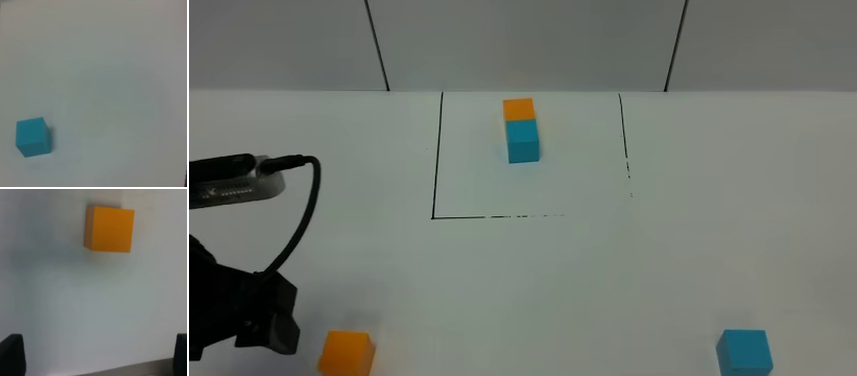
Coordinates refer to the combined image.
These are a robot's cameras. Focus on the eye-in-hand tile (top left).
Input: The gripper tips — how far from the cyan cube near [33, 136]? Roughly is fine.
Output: Approximately 28 centimeters
